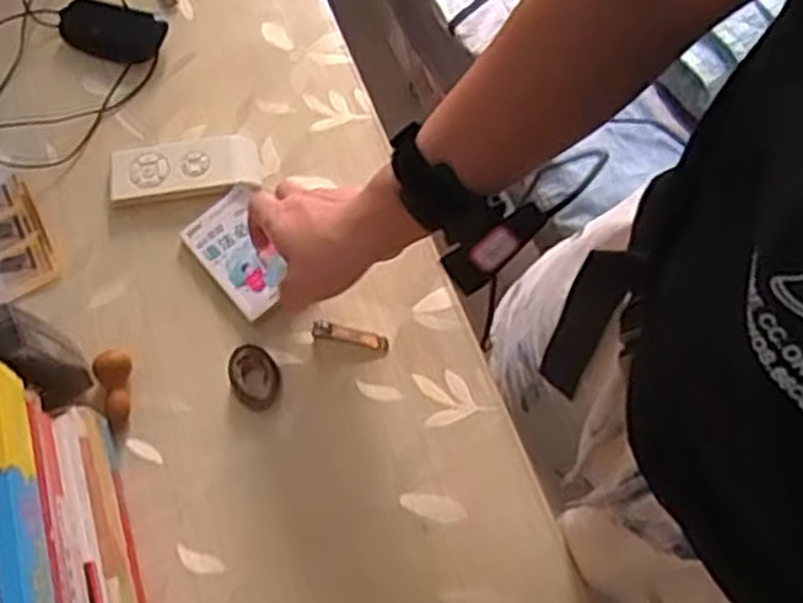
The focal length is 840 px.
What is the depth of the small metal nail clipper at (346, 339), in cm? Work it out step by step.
Opposite edges: (311, 328), (389, 347)
Real size across the line of sight ≈ 6.2 cm
Apparent size = √((389 − 311)² + (347 − 328)²) = 80 px
Distance from the camera = focal length × real size ÷ apparent size = 840 × 6.2 ÷ 80 = 65.1 cm
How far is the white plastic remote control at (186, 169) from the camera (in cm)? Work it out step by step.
Opposite edges: (109, 178), (261, 160)
Real size across the line of sight ≈ 13.4 cm
Apparent size = √((261 − 109)² + (178 − 160)²) = 153 px
Distance from the camera = focal length × real size ÷ apparent size = 840 × 13.4 ÷ 153 = 73.6 cm
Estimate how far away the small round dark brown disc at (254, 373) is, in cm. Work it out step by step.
Opposite edges: (254, 343), (254, 411)
Real size across the line of sight ≈ 5.1 cm
Apparent size = 411 − 343 = 68 px
Distance from the camera = focal length × real size ÷ apparent size = 840 × 5.1 ÷ 68 = 63.0 cm
